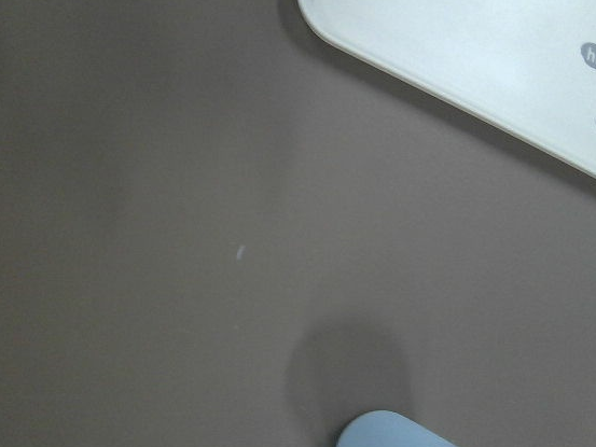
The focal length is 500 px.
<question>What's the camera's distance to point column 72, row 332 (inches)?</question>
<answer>It's about 10.9 inches away.</answer>
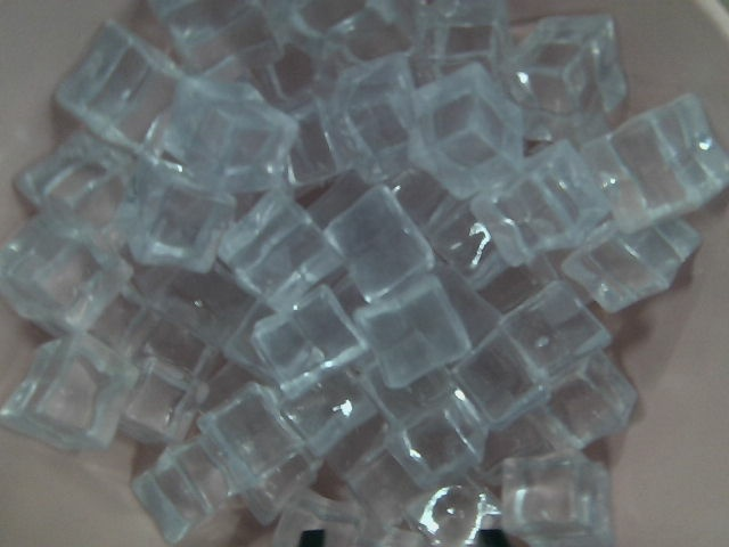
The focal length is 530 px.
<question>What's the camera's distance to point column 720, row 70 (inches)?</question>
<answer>It's about 4.7 inches away.</answer>
